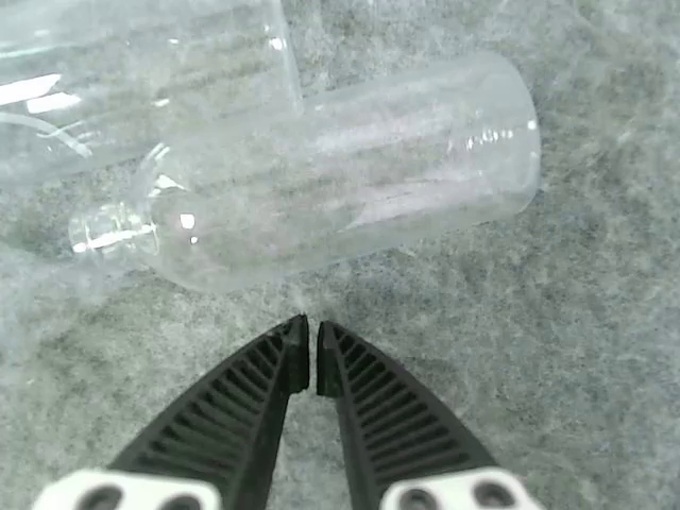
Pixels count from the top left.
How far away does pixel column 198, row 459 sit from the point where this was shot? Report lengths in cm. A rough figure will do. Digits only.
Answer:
9
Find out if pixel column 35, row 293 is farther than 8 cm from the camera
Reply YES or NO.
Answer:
YES
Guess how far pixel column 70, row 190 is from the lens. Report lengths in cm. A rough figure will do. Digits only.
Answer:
17
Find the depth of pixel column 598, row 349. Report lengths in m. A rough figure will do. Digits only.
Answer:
0.16
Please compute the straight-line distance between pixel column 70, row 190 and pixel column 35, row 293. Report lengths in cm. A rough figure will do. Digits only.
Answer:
4
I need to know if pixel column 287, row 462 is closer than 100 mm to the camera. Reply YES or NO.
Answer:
NO
